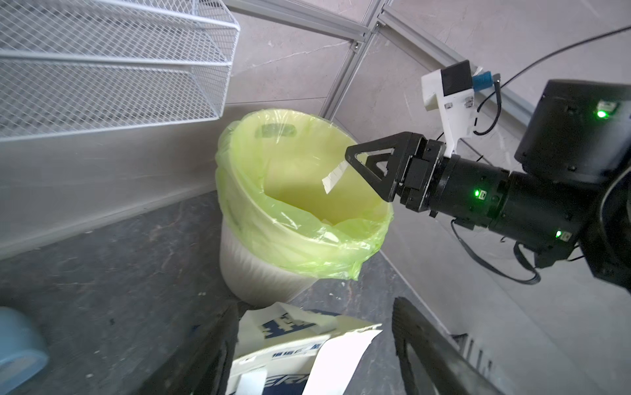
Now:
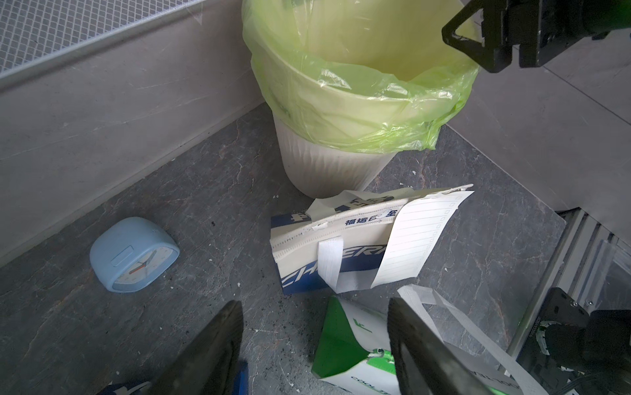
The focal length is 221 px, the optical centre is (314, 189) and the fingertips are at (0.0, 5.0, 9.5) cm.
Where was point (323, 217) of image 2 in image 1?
[252, 350]
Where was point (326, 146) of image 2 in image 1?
[267, 263]
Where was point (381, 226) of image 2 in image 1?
[305, 358]
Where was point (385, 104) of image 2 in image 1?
[321, 246]
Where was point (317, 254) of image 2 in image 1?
[237, 387]
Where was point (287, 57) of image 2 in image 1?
[251, 193]
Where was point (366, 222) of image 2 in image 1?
[292, 354]
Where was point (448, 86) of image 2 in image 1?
[367, 239]
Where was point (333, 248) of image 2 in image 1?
[255, 381]
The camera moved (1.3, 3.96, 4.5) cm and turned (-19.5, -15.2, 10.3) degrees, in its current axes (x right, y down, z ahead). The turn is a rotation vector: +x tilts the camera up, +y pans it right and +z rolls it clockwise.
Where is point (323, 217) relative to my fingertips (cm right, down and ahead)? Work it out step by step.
In image 1: (252, 350)
Lens distortion: small, but non-square pixels can throw off triangulation
Depth: about 19.1 cm
Right of the camera = (x - centre x) * depth / focal length = (323 - 314) * 19.1 / 221 = 0.8 cm
Down from the camera = (y - centre y) * depth / focal length = (217 - 189) * 19.1 / 221 = 2.4 cm
From the fingertips = (right, down, depth) - fingertips = (0.8, 2.4, 19.1) - (0.0, 5.0, 9.5) = (0.8, -2.6, 9.6) cm
Between the fingers? no
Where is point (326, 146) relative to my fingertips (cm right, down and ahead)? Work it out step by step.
In image 1: (267, 263)
Lens distortion: small, but non-square pixels can throw off triangulation
Depth: about 28.0 cm
Right of the camera: about 1.5 cm
Down from the camera: about -5.0 cm
From the fingertips = (right, down, depth) - fingertips = (1.5, -5.0, 28.0) - (0.0, 5.0, 9.5) = (1.5, -10.0, 18.5) cm
Between the fingers? no
